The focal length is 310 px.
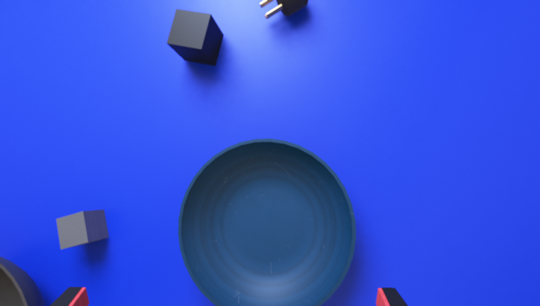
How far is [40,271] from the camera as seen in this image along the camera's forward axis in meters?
0.33

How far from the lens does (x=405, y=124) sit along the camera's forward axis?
28.5cm

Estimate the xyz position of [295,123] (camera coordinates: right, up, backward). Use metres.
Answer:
(0.024, 0.028, -0.302)

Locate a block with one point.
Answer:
[195,37]

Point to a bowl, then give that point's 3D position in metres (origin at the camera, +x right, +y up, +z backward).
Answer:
(267, 226), at (-0.003, -0.069, -0.290)

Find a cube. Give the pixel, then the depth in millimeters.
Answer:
[82,228], 292 millimeters

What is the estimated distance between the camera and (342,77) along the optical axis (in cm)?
30.0

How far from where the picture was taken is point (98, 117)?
337 millimetres

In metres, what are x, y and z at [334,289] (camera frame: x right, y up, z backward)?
(0.052, -0.110, -0.250)

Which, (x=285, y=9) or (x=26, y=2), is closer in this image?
(x=285, y=9)

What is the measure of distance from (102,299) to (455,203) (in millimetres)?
347

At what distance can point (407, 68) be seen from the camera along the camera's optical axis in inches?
11.46

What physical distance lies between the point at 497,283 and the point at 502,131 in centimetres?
12.9

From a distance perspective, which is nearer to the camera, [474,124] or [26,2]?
[474,124]

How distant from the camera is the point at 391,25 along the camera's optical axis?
298 millimetres

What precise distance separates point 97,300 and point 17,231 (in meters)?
0.12

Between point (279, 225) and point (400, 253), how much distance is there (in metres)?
0.11

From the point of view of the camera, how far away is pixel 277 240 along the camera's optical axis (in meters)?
0.29

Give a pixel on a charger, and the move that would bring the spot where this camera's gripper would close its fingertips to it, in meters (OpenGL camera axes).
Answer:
(284, 6), offset (0.025, 0.182, -0.197)

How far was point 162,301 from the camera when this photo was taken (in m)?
0.30

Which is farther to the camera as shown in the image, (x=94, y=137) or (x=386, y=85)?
(x=94, y=137)
